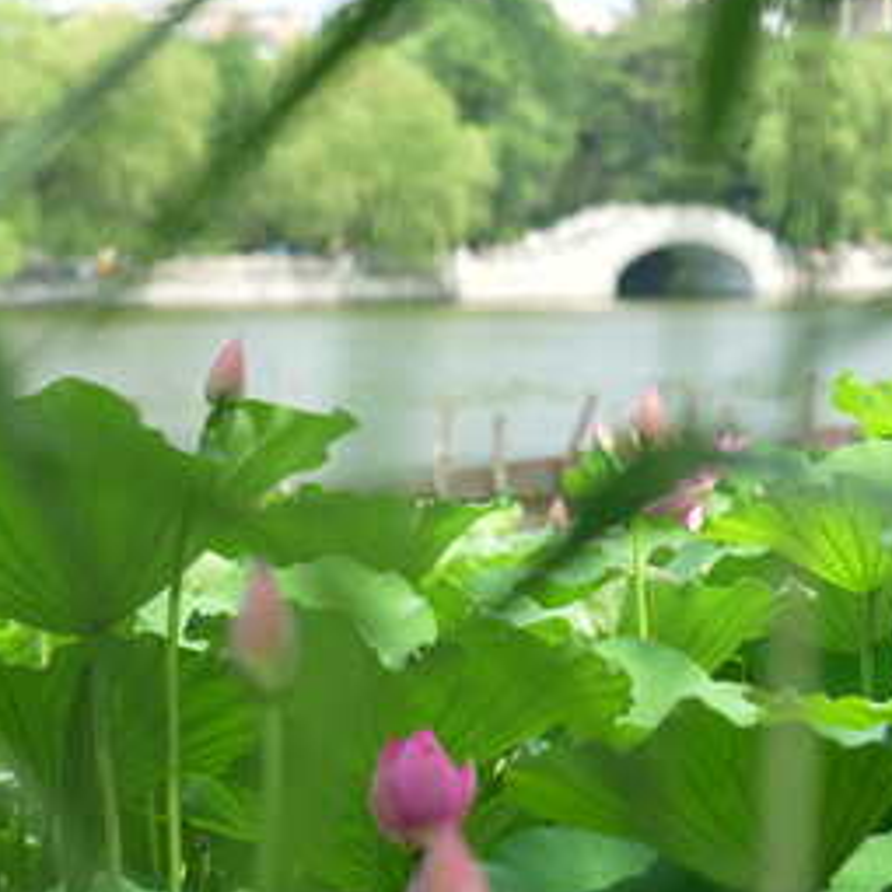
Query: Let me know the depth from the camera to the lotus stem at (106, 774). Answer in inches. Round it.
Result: Around 133in.
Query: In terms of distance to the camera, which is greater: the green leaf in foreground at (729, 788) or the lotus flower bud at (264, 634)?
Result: the green leaf in foreground
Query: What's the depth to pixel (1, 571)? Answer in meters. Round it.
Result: Maybe 3.74m.
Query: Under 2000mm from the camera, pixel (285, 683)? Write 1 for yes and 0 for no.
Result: 0
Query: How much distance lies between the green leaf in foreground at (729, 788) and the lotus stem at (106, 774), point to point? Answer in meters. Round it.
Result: It's about 0.64m.
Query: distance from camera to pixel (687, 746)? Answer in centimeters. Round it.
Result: Somewhere near 352cm.
